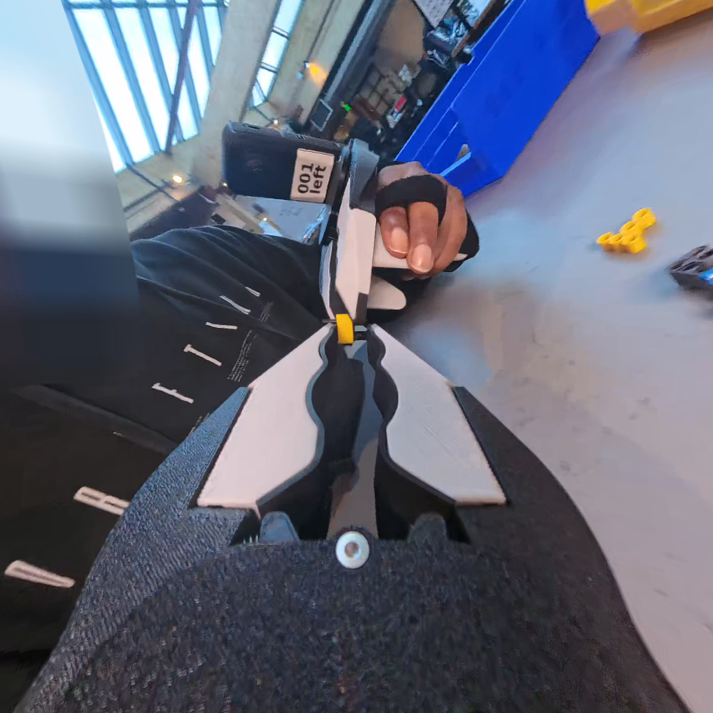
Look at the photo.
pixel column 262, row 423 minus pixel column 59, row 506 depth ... -115 mm
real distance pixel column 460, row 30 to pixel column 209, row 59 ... 4546 mm
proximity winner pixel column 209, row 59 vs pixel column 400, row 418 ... pixel column 400, row 418
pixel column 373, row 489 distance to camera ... 231 mm
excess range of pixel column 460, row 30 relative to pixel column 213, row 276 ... 1972 mm
